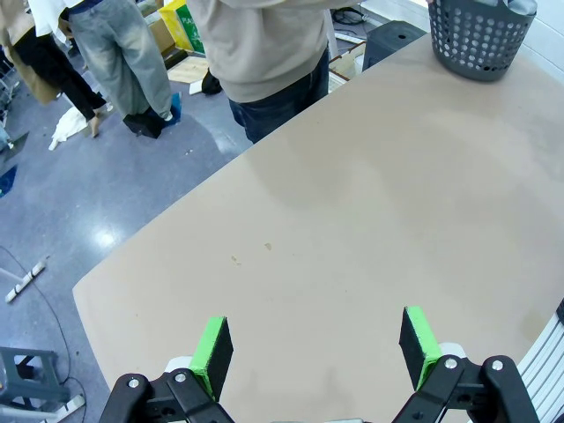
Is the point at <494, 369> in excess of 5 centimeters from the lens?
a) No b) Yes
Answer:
b
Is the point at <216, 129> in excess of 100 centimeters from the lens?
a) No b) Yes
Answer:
b
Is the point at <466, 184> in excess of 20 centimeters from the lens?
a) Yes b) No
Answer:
a
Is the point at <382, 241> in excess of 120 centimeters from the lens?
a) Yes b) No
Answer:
b
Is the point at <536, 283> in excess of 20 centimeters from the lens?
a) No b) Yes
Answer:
b
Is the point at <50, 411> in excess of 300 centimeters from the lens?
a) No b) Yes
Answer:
a
